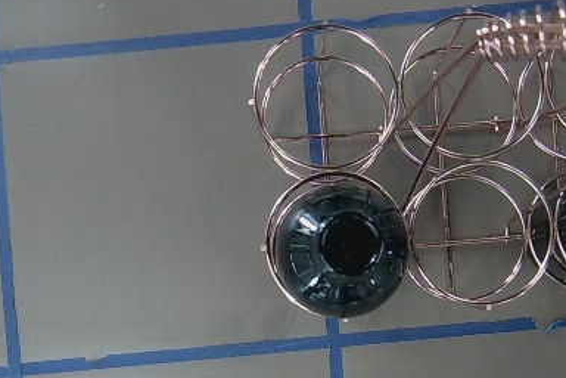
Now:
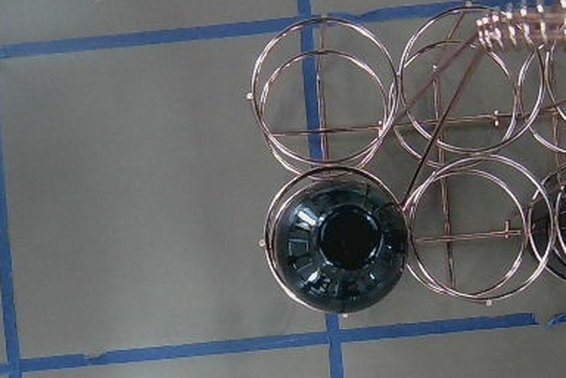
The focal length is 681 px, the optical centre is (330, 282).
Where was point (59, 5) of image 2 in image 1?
[62, 10]
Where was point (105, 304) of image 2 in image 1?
[106, 308]
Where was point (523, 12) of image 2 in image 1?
[522, 22]
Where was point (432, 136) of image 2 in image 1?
[433, 142]
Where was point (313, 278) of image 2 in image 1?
[313, 283]
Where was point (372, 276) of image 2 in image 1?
[372, 282]
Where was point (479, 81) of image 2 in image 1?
[480, 88]
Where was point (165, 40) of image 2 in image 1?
[167, 46]
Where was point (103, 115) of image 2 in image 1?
[105, 120]
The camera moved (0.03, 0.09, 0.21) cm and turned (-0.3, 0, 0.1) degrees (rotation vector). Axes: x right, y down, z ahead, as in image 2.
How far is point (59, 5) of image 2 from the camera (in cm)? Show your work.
Same point in image 1: (62, 10)
Lens distortion: small
Corrected for the turn = (62, 10) rotated by (0.3, 0, -0.1) degrees = (61, 6)
Disparity in x = 61 - 59 = 2 px, too small to triangulate
Depth by eye ≈ 51.6 cm
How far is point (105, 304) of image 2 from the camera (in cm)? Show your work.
Same point in image 1: (106, 308)
Lens distortion: small
Corrected for the turn = (106, 308) rotated by (0.3, 0, -0.1) degrees = (106, 305)
Disparity in x = 106 - 105 = 1 px, too small to triangulate
Depth by eye ≈ 51.9 cm
